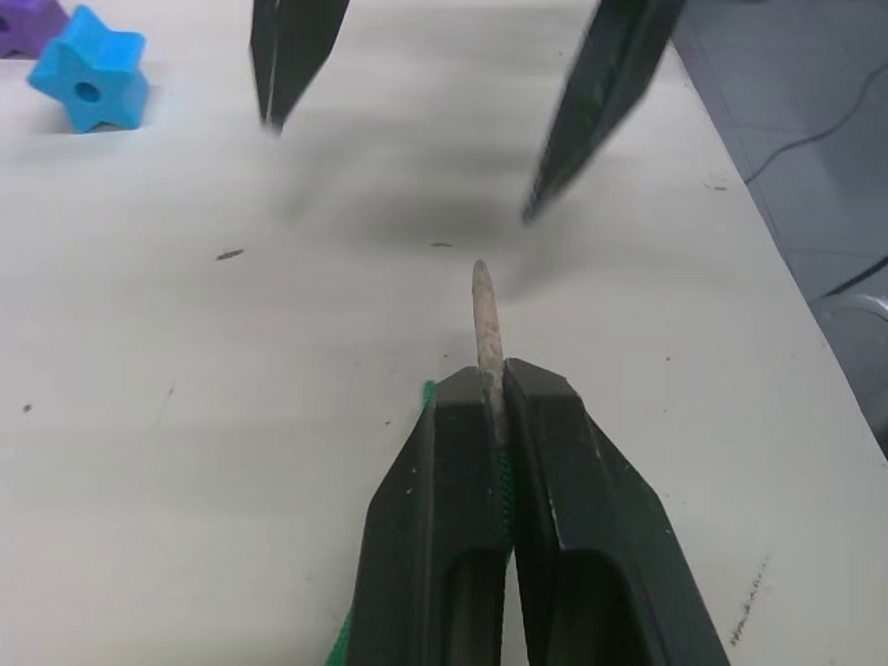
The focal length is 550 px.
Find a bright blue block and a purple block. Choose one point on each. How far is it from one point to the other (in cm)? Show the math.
Bright blue block: pixel (88, 70), depth ≈ 17.4 cm
Purple block: pixel (29, 21), depth ≈ 21.4 cm
Offset across the image ≈ 6.2 cm
Depth offset = 21.4 - 17.4 = 4.0 cm
Distance = √(offset across the image² + depth offset²) = √(6.2² + 4.0²) = 7.4 cm
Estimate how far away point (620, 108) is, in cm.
11.2
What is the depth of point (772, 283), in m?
0.164
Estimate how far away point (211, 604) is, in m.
0.106
